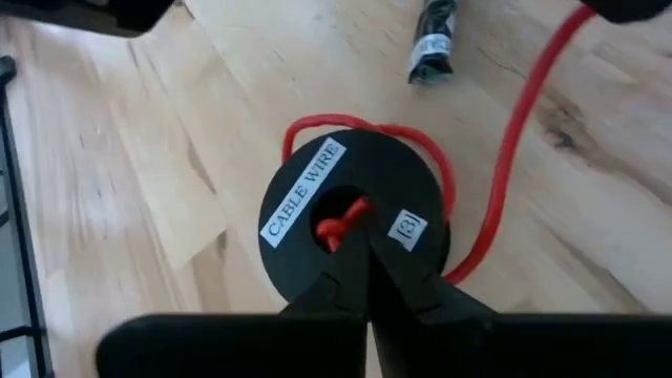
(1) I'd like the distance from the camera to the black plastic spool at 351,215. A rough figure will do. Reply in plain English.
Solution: Relative to the camera, the black plastic spool at 351,215 sits at a depth of 5 in.
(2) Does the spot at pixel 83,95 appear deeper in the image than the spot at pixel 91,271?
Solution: Yes.
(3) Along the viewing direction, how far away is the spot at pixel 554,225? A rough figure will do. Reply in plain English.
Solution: From the look of it, the spot at pixel 554,225 is 5 in from the camera.
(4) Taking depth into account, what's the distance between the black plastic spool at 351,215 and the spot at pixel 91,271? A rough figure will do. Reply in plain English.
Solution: The distance separating the black plastic spool at 351,215 and the spot at pixel 91,271 is roughly 7 in.
